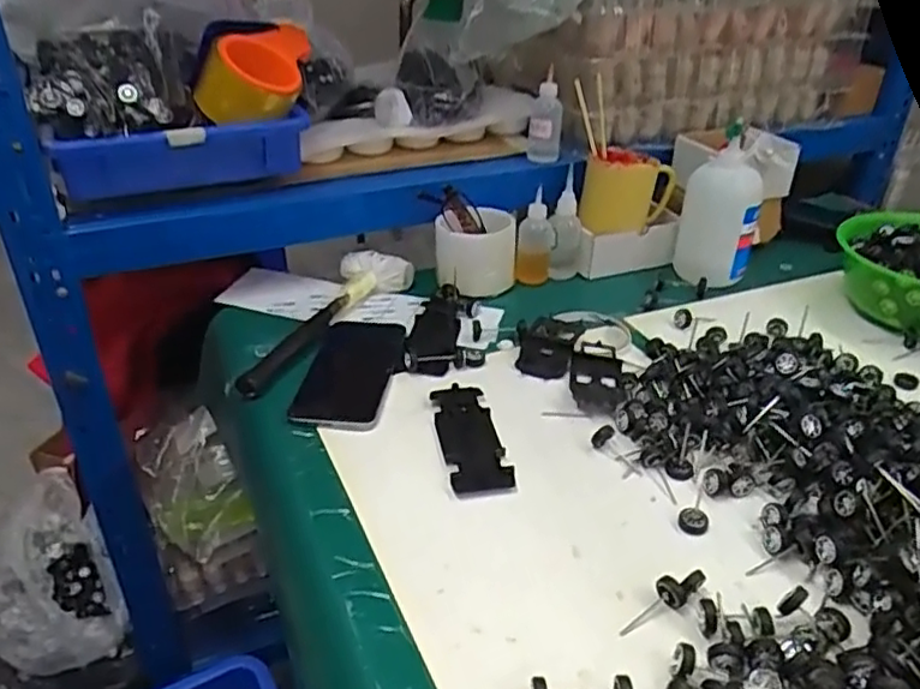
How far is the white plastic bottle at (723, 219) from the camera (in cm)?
82.1
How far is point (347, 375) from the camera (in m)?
0.666
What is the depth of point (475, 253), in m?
0.776
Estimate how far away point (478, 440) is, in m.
0.587
